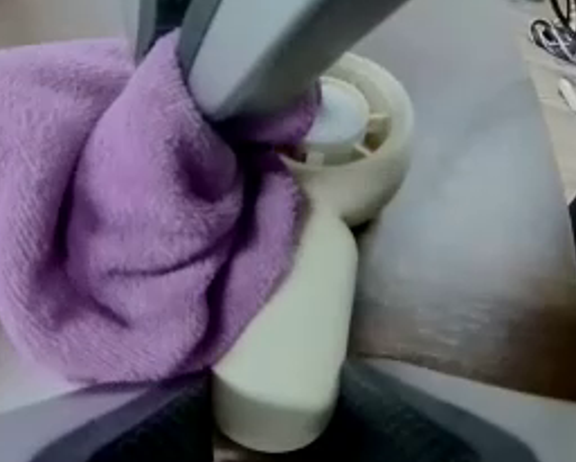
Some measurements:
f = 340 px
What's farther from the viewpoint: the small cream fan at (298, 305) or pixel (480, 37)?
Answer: The farther one is pixel (480, 37).
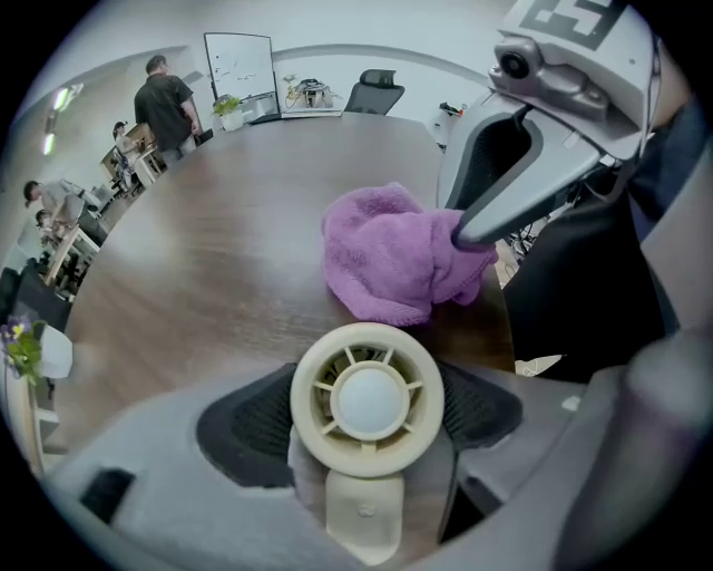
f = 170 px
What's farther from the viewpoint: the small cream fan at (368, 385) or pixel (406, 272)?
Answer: The farther one is pixel (406, 272).
